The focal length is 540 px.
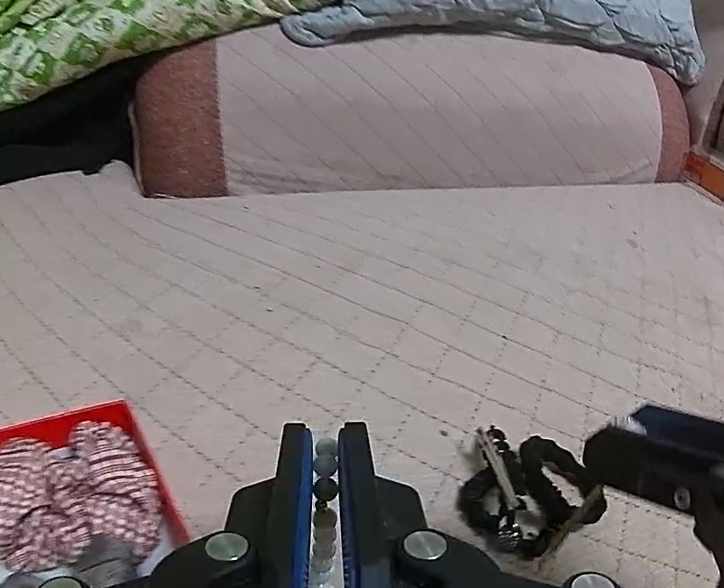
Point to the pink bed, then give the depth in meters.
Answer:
(418,275), 0.443 meters

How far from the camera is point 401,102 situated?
1.951 feet

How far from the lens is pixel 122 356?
0.325 m

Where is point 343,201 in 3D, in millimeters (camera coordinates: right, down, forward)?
(-19, -96, 561)

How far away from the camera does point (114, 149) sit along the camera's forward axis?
0.588m

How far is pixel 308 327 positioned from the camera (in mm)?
371

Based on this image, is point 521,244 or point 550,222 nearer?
point 521,244

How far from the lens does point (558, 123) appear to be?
0.653m

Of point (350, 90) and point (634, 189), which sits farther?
point (634, 189)

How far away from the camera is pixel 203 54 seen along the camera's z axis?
1.773ft

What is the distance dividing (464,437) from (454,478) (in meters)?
0.032

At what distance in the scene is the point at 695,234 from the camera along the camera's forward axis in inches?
22.36

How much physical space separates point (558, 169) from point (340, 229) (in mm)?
351

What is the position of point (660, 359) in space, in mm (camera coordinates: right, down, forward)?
(231, 49, 369)

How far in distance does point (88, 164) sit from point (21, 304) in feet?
0.886

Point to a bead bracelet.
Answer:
(325, 520)

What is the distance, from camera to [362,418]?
0.304 m

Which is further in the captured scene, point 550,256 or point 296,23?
point 296,23

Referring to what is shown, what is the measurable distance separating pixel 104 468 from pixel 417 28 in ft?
1.918
